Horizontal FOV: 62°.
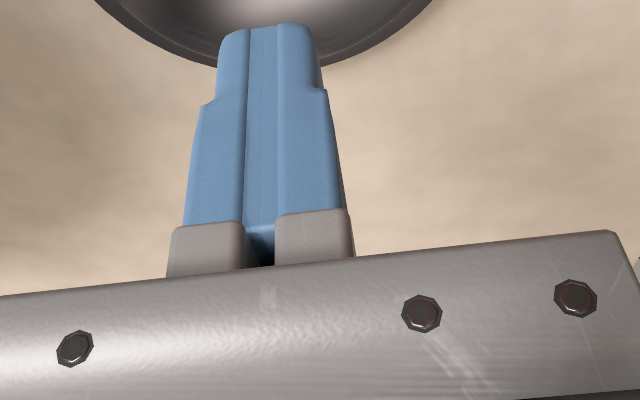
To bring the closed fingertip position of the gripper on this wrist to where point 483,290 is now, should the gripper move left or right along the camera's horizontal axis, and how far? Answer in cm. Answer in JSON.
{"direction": "right", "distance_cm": 2.9}

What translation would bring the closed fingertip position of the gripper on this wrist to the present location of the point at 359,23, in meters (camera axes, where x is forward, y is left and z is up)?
(0.064, -0.024, 0.038)

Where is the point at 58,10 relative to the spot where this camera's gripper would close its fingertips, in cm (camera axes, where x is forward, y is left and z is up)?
(7.6, 9.1, 4.6)

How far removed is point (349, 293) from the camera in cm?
6.6

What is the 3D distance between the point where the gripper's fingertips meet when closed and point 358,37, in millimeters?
83

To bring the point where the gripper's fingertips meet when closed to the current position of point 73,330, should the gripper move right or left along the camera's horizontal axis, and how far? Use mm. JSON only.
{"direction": "left", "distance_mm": 22}

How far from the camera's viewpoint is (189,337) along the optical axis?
0.066 metres

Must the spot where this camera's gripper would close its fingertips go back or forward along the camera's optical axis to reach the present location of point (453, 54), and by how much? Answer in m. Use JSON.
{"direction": "forward", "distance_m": 0.110}

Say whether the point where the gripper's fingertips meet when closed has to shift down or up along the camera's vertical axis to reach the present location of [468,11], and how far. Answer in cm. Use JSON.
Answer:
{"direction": "up", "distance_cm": 5.1}

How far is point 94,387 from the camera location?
63mm

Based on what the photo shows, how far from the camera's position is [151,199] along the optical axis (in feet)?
1.040

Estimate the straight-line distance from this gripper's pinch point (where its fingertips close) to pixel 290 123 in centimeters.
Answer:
3.7

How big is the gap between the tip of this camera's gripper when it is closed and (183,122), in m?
0.147

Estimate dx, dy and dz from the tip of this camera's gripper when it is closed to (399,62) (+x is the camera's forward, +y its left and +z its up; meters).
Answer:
(0.112, -0.045, 0.036)

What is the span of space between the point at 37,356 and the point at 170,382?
0.018 meters

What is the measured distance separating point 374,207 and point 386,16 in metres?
0.168

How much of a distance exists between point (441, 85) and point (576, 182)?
5.54 inches

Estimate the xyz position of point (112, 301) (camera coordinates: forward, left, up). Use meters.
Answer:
(0.070, 0.027, -0.013)

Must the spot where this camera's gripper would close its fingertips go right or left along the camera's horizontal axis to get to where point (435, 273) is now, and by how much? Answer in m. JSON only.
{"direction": "right", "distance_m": 0.024}

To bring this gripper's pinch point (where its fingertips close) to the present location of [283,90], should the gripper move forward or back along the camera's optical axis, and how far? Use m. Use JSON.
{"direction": "back", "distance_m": 0.029}
